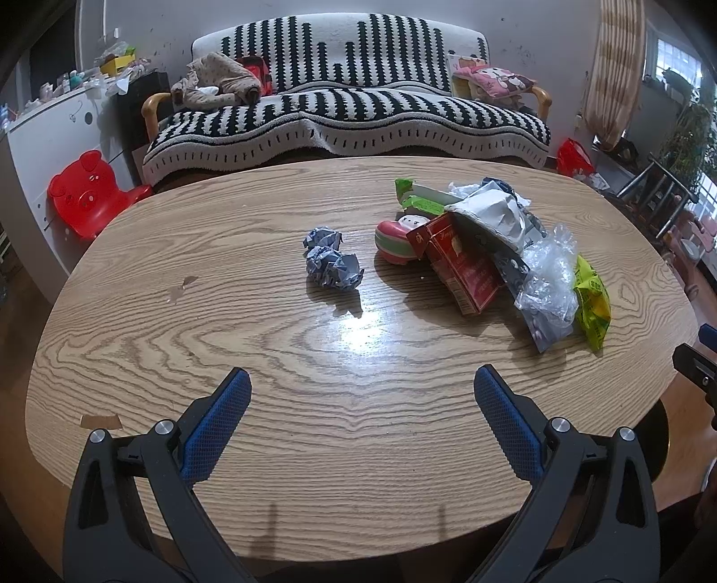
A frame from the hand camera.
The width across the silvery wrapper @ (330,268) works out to 1.2 inches.
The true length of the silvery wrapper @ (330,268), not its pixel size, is 2.0 inches.
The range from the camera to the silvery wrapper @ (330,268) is 8.9 inches.
